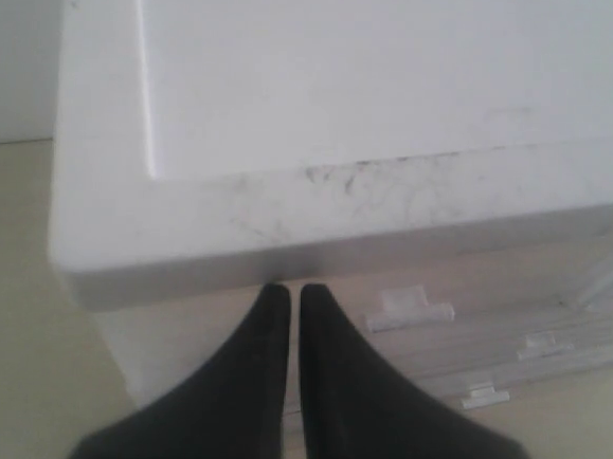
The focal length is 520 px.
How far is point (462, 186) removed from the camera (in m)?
0.12

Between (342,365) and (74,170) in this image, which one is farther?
(74,170)

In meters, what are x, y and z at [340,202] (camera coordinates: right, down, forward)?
(0.007, -0.006, 0.113)

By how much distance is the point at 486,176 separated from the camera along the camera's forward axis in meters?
0.12

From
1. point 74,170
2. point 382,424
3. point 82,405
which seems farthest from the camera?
point 82,405

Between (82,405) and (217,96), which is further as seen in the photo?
(82,405)

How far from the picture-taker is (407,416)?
6.3 centimetres

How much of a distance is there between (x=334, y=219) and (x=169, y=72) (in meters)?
0.06

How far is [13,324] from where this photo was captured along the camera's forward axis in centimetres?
33.2

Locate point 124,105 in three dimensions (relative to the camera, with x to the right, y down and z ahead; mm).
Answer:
(-42, -29, 119)

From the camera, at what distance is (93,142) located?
11.4 centimetres

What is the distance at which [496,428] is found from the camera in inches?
12.46

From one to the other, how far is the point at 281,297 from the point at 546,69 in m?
0.10

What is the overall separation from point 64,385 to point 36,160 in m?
0.18

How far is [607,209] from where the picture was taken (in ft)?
0.41

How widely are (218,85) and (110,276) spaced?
0.05 metres

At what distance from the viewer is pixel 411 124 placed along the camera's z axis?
0.418 feet

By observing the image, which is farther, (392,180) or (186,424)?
(392,180)

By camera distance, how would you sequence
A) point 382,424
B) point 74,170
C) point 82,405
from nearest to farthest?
point 382,424 < point 74,170 < point 82,405

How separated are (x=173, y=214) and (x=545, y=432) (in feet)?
0.97

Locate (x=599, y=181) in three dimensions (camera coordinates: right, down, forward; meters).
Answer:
(0.070, -0.012, 0.125)

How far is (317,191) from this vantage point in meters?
0.11

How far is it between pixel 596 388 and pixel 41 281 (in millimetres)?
361
